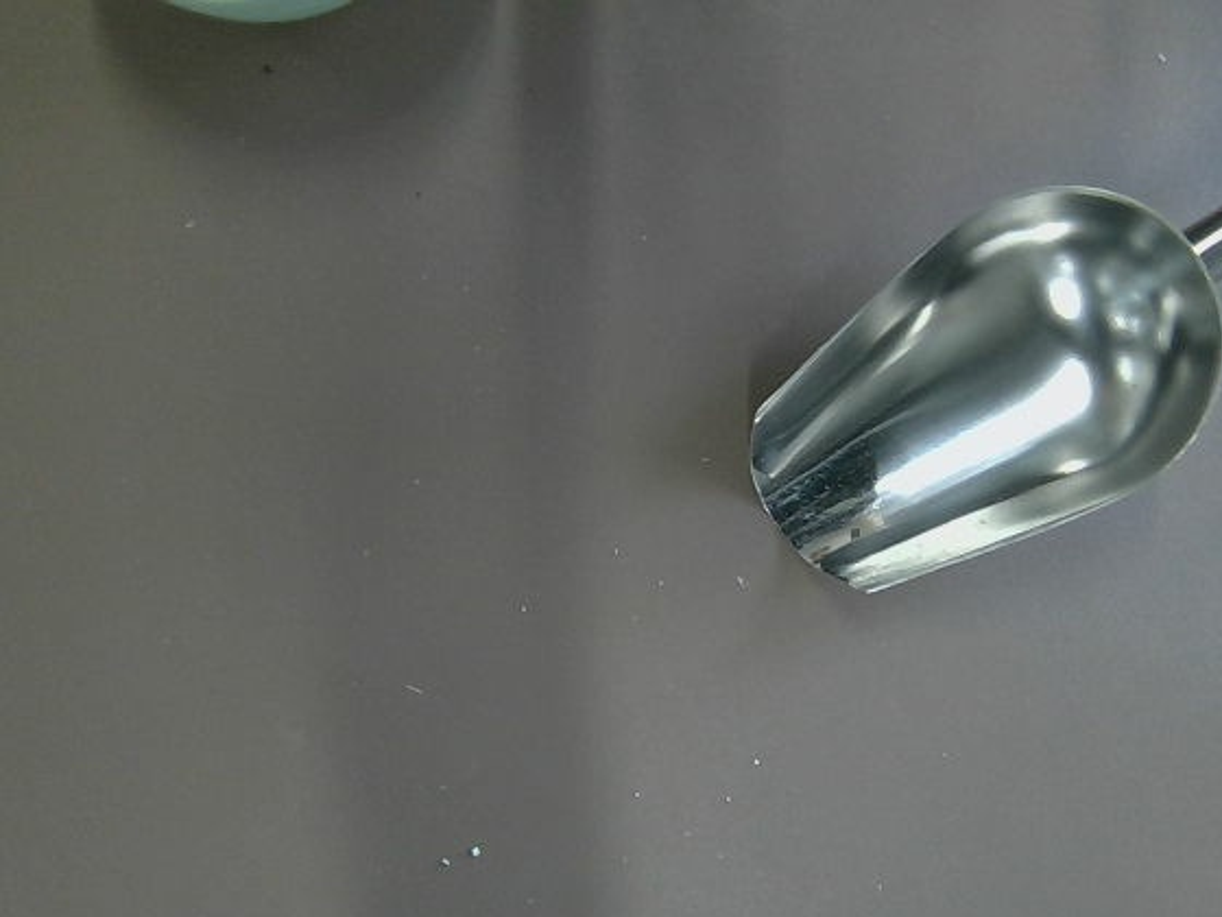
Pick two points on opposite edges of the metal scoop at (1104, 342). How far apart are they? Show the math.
Actual span ≈ 9.2 cm
Opposite edges: (1013, 199), (1176, 455)
Apparent span = √((1176 - 1013)² + (455 - 199)²) = 303 px
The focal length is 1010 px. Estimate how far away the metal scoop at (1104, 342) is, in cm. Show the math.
Depth = focal length × actual span / apparent span = 1010 × 9.2 / 303 = 30.7 cm
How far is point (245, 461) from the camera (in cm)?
34.3
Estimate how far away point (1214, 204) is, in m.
0.338
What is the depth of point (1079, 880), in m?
0.349
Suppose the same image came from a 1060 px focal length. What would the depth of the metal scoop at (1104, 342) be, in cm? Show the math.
Depth = focal length × actual span / apparent span = 1060 × 9.2 / 303 = 32.2 cm
